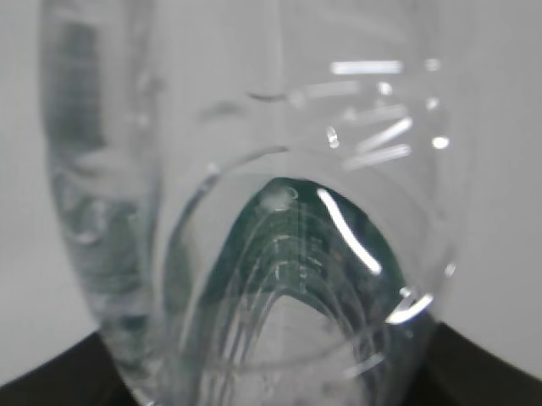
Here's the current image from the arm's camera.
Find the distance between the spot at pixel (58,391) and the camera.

6.1 centimetres

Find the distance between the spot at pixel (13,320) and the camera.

22.8 centimetres

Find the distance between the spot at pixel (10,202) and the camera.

21.8 centimetres

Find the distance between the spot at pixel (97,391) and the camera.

6.1 centimetres

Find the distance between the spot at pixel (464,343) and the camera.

7.6 centimetres

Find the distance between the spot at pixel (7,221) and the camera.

21.8 centimetres

